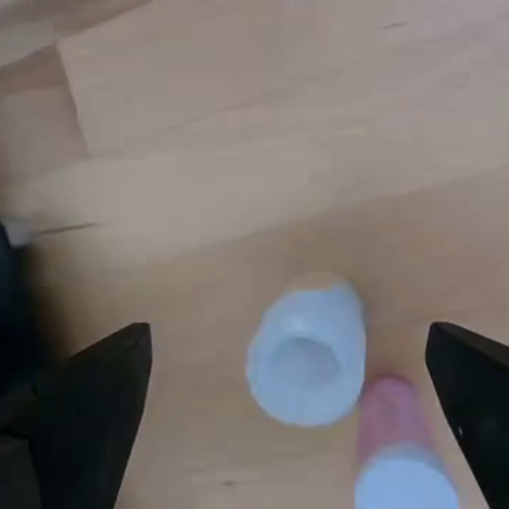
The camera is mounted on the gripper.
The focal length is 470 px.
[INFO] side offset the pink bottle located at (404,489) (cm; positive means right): 3
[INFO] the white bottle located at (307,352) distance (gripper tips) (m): 0.02
